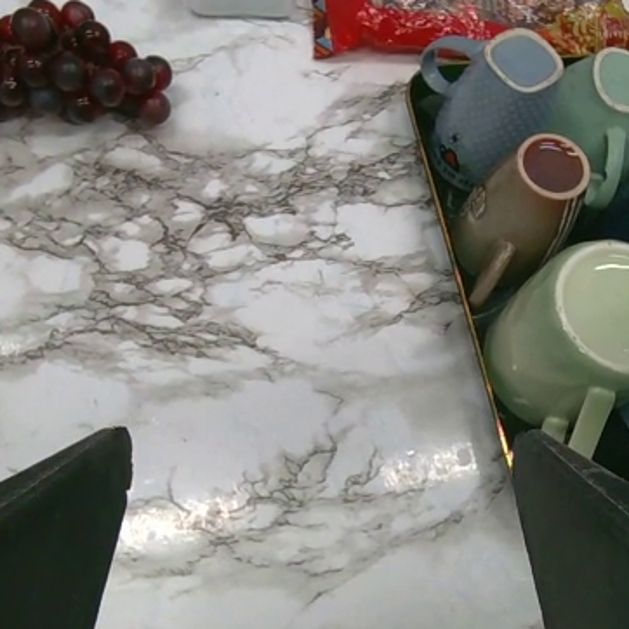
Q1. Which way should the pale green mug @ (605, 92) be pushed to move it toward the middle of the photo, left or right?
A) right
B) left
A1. B) left

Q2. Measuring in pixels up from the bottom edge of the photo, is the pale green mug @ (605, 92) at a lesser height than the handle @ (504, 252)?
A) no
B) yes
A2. A) no

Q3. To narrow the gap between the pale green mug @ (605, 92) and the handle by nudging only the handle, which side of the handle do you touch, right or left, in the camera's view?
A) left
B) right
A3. A) left

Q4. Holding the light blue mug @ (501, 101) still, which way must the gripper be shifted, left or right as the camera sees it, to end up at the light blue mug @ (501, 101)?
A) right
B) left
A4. A) right

